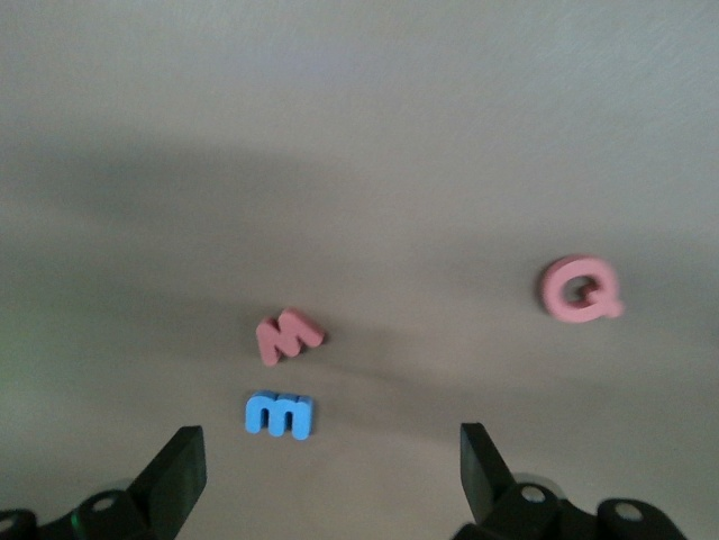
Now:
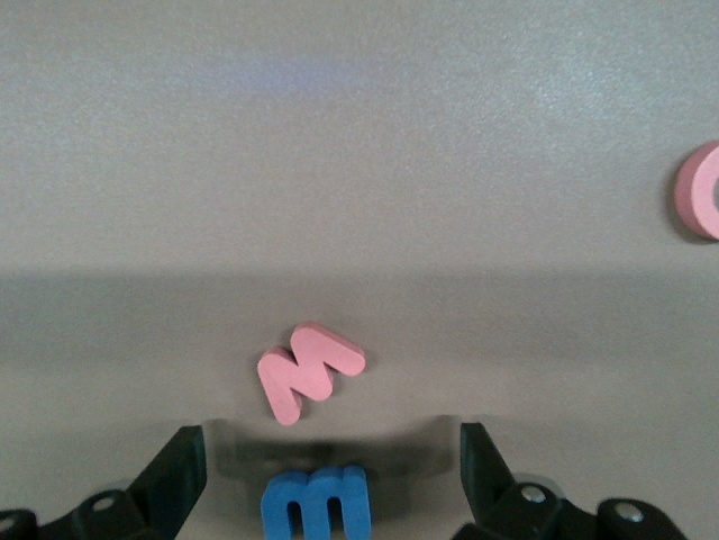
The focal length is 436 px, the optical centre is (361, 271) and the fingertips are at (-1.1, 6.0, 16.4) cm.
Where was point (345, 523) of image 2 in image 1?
[294, 427]
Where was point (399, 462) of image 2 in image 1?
[335, 399]
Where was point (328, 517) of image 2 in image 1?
[284, 422]
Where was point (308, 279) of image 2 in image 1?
[296, 282]
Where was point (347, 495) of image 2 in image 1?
[298, 412]
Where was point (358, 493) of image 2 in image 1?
[305, 412]
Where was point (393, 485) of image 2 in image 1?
[329, 411]
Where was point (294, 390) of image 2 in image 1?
[276, 347]
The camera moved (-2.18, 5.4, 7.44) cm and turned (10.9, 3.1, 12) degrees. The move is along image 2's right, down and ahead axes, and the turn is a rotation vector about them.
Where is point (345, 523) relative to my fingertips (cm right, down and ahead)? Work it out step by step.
In image 1: (294, 427)
Lens distortion: small
Without the rotation = (294, 427) rotated by (-10.9, -3.1, -12) degrees = (309, 545)
Parallax in x = 309 - 345 = -36 px
Pixels from centre = 309 - 361 = -52 px
Depth = (focal length * move right - pixels from centre * move ahead) / parallax = (436 * (-2.18) - (-52) * 7.44) / (-36) = (-950.48 - (-386.88)) / (-36) = -563.6 / (-36) = 15.7 cm
Right of the camera = (x - centre x) * depth / focal length = (345 - 361) * 15.7 / 436 = -0.6 cm
Down from the camera = (y - centre y) * depth / focal length = (523 - 271) * 15.7 / 436 = 9.1 cm
From the fingertips = (right, down, depth) - fingertips = (-0.6, 9.1, 15.7) - (-1.1, 6.0, 16.4) = (0.5, 3.1, -0.7) cm
Is that point where the fingertips would close? no
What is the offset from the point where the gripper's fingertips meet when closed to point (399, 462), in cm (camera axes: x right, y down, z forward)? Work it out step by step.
In image 1: (335, 399)
Lens distortion: small
Without the rotation = (335, 399) rotated by (-10.9, -3.1, -12) degrees = (347, 501)
Parallax in x = 347 - 399 = -52 px
Pixels from centre = 347 - 361 = -14 px
Depth = (focal length * move right - pixels from centre * move ahead) / parallax = (436 * (-2.18) - (-14) * 7.44) / (-52) = (-950.48 - (-104.16)) / (-52) = -846.32 / (-52) = 16.3 cm
Right of the camera = (x - centre x) * depth / focal length = (399 - 361) * 16.3 / 436 = 1.4 cm
Down from the camera = (y - centre y) * depth / focal length = (462 - 271) * 16.3 / 436 = 7.1 cm
From the fingertips = (right, down, depth) - fingertips = (1.4, 7.1, 16.3) - (-1.1, 6.0, 16.4) = (2.5, 1.1, -0.1) cm
Is that point where the fingertips would close? maybe
